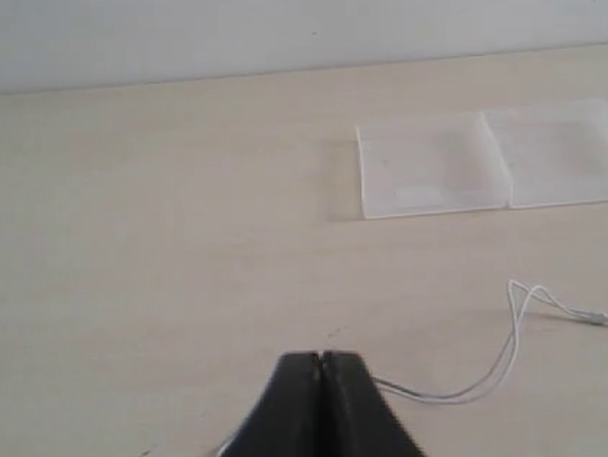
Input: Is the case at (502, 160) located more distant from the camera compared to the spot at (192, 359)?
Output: Yes.
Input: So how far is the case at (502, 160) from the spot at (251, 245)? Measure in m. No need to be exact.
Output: Approximately 0.19 metres.
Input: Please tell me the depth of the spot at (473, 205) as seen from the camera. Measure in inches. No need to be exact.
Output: I'd say 18 inches.
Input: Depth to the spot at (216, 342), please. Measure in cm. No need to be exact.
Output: It's 39 centimetres away.
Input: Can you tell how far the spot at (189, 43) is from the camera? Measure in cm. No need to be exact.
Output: 67 centimetres or so.
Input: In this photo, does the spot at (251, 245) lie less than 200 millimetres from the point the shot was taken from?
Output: No.
